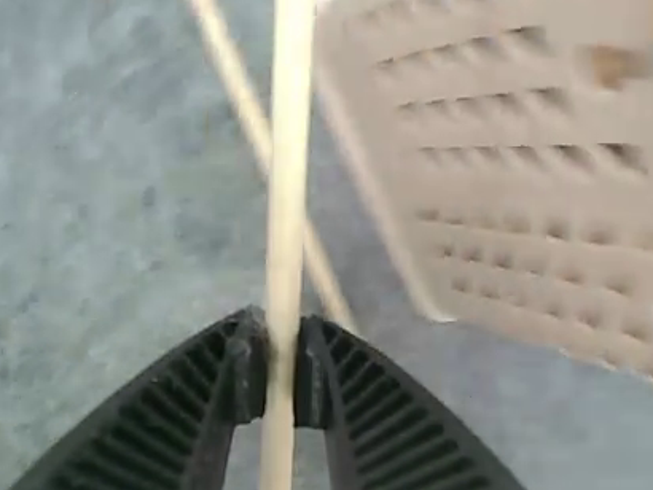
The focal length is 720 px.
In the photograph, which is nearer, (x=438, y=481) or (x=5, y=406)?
(x=438, y=481)

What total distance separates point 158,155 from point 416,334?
132mm

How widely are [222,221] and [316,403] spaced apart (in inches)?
6.21

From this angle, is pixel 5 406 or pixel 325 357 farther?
pixel 5 406

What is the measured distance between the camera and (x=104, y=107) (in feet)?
0.820

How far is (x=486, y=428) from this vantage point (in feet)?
1.091

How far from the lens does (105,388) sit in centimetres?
25.3

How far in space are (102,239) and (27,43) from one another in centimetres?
7.0

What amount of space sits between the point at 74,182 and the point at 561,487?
26.8 centimetres

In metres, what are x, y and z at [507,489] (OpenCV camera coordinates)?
(0.023, 0.030, 0.093)

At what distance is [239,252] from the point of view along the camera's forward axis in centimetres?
27.4

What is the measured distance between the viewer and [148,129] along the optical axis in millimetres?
258

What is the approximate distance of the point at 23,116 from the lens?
0.236m

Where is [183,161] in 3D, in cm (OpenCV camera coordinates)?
(-5.2, -3.1, 26.3)

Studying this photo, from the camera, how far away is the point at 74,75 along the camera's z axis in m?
0.245

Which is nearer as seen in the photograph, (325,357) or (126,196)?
(325,357)

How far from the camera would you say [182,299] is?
0.867 feet

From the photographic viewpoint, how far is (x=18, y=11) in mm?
236

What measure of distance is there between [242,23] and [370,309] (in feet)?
0.411

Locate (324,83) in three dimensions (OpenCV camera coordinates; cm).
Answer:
(-0.1, -6.3, 27.9)

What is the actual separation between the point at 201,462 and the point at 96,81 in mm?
183
